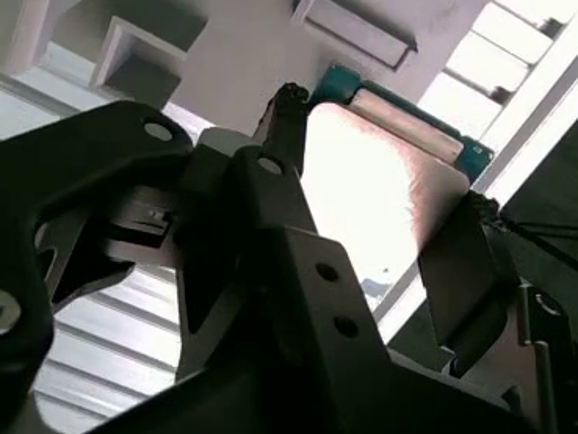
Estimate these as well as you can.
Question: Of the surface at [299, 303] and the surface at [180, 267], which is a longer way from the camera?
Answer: the surface at [180, 267]

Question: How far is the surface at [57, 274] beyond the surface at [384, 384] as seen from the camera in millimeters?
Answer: approx. 22 millimetres

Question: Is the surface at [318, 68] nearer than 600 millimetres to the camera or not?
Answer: yes

